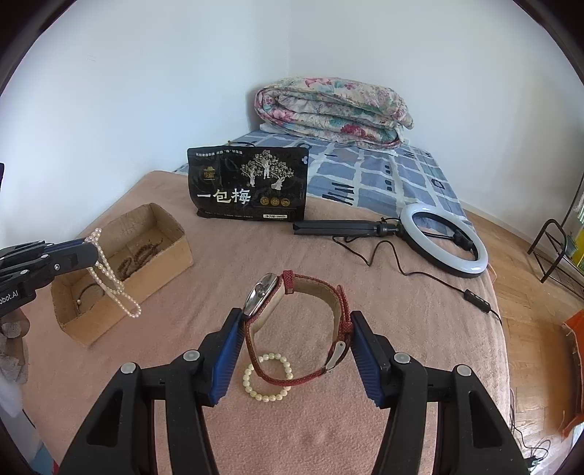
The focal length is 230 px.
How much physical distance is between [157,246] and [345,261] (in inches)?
13.49

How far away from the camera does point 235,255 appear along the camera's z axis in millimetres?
371

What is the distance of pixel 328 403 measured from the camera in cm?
21.0

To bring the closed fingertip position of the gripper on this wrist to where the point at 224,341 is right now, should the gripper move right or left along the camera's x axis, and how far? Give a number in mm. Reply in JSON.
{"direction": "left", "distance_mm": 30}

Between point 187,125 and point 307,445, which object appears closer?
point 307,445

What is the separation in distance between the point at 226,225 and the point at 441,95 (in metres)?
1.459

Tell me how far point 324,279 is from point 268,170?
0.704 ft

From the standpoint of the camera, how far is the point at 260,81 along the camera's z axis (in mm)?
928

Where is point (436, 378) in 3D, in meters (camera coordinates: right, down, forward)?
(0.053, 0.047, 0.062)

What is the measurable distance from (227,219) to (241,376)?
1.035 feet

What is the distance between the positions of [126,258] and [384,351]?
0.437 meters

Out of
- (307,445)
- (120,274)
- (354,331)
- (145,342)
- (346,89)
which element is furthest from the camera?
(346,89)

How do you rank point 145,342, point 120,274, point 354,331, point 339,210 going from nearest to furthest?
1. point 354,331
2. point 145,342
3. point 120,274
4. point 339,210

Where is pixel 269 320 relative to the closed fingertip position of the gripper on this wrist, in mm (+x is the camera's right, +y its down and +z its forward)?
(-34, 53, 159)

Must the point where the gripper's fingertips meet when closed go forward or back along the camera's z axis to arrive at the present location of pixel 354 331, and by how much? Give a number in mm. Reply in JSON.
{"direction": "back", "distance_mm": 29}

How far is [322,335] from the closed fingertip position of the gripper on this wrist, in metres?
0.166

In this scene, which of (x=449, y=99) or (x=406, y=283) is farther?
(x=449, y=99)

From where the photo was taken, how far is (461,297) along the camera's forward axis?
0.325m

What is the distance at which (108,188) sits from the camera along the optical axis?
447 millimetres

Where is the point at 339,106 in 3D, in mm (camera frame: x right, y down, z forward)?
(205, -661, 838)

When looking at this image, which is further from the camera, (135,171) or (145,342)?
(135,171)

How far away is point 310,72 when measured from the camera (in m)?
1.088

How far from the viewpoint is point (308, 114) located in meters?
0.904

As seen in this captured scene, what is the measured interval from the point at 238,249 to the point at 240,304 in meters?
0.115

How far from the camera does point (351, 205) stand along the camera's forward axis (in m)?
0.544

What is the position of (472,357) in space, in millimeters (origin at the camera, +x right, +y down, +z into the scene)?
(275, 161, 237)

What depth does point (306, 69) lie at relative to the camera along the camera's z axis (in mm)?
1083
